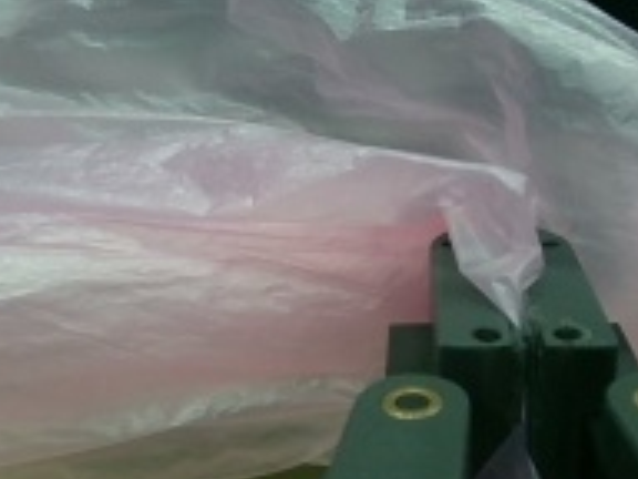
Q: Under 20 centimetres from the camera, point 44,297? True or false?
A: true
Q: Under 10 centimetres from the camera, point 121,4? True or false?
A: false
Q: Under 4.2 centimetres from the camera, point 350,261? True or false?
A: false
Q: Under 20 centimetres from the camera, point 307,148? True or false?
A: true
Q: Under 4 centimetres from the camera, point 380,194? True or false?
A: false
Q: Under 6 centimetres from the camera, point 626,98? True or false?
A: false
